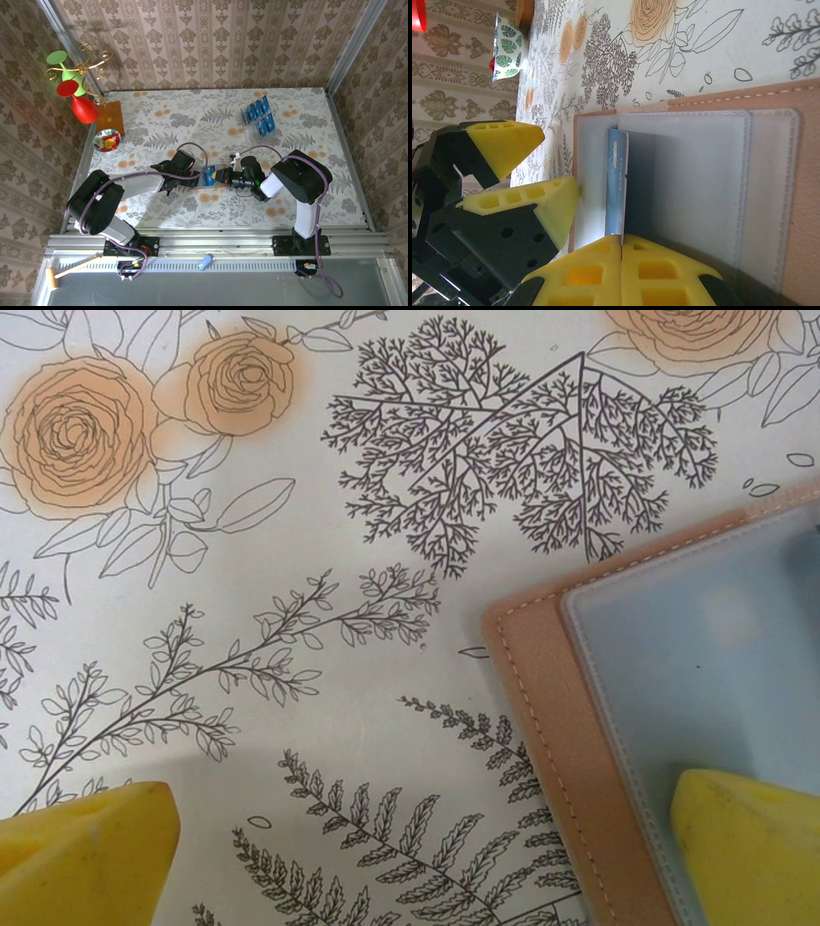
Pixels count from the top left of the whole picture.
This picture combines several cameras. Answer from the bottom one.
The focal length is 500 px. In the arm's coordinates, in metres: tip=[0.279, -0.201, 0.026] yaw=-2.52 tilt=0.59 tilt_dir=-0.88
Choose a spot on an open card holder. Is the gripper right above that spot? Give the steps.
Open card holder: pixel (550, 734)
Where the gripper would land: (426, 789)
Gap right in the image ≈ 0.027 m
Gap up in the image ≈ 0.012 m
Image right, in the arm's axes = (cos(yaw), sin(yaw)) = (cos(-2.52), sin(-2.52)) = (-0.813, -0.582)
Image up, in the arm's axes = (-sin(yaw), cos(yaw)) = (0.582, -0.813)
Move = gap right × image right + gap up × image up = 0.027 × (-0.813, -0.582) + 0.012 × (0.582, -0.813) = (-0.015, -0.025) m
New position = tip + move = (0.279, -0.201) + (-0.015, -0.025) = (0.264, -0.226) m
Length of the move = √((-0.015)² + (-0.025)²) = 0.029 m
Lined up (within 0.02 m)? 0.029 ≥ 0.02, so no
